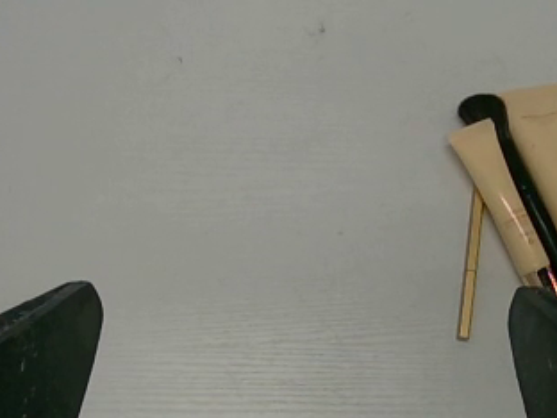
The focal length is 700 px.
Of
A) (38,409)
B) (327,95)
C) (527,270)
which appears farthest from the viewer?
(327,95)

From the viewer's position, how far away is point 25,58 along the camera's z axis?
46.7 cm

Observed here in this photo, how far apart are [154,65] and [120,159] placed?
0.070m

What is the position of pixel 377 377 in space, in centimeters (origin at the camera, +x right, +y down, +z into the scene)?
(5.4, 9.2, 37.7)

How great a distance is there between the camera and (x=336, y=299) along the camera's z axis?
395 millimetres

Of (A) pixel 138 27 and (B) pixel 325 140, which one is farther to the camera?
(A) pixel 138 27

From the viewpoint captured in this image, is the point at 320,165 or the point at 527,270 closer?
the point at 527,270

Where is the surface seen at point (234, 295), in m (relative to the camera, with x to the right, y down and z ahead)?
(-0.024, 0.049, 0.400)

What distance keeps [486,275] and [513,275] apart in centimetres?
1.6

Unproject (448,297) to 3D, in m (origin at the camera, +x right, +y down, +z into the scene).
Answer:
(0.097, 0.050, 0.392)

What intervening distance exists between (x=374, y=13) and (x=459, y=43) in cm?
6.1

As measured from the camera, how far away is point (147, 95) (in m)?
0.451

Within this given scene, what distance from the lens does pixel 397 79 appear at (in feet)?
1.465

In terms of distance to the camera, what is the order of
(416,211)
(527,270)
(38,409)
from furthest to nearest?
(416,211), (527,270), (38,409)

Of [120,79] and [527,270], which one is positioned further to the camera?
[120,79]

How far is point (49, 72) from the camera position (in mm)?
462

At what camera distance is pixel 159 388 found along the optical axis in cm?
38.2

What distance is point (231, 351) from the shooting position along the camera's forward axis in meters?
0.388

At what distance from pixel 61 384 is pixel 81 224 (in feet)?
0.982

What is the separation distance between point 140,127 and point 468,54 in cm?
21.6

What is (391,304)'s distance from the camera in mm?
392

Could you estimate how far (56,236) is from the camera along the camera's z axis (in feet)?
1.375

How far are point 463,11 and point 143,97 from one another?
21.9 cm
